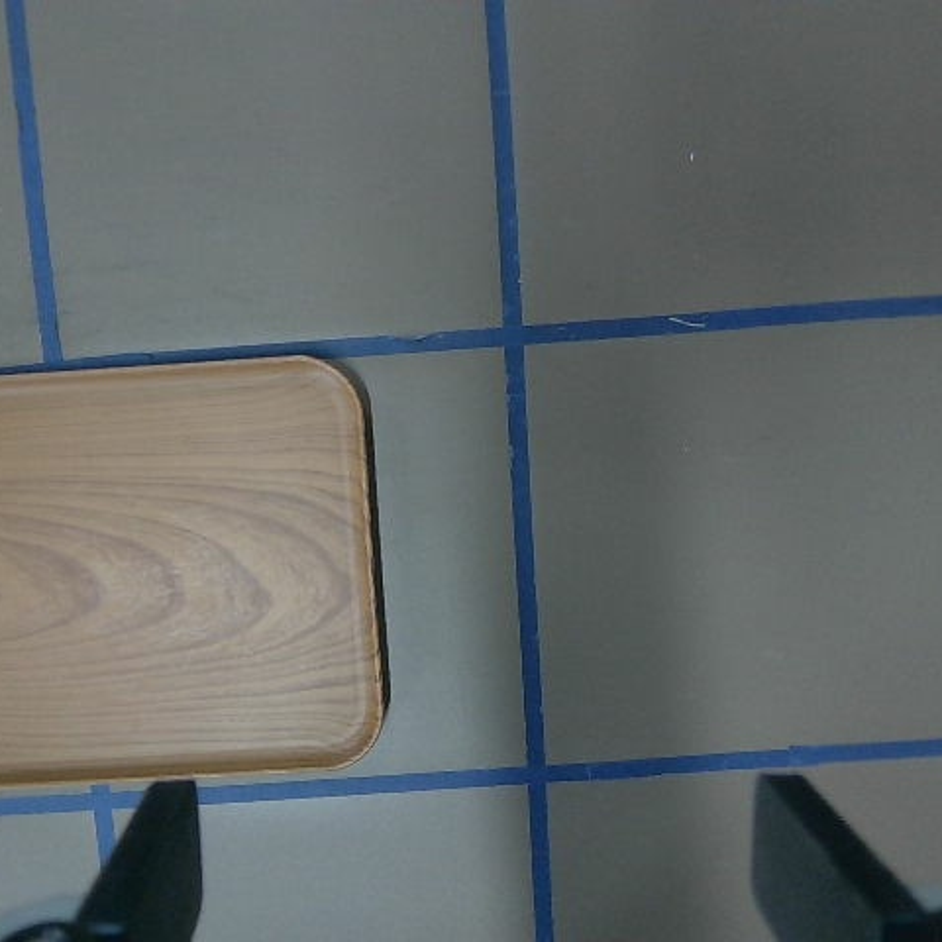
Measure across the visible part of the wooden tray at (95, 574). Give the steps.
Actual span ≈ 22.4 cm
Edges: (69, 374), (94, 777)
Span in the image = sqrt((94 - 69)^2 + (777 - 374)^2) = 404 px
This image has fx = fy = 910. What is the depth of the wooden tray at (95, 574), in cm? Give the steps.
Distance = focal length * actual span / span in the image = 910 * 22.4 / 404 = 50.5 cm
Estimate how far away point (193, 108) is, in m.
0.47
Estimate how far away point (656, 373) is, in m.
0.48
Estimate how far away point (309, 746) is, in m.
0.50
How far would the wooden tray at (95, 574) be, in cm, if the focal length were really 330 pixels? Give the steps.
Distance = focal length * actual span / span in the image = 330 * 22.4 / 404 = 18.3 cm
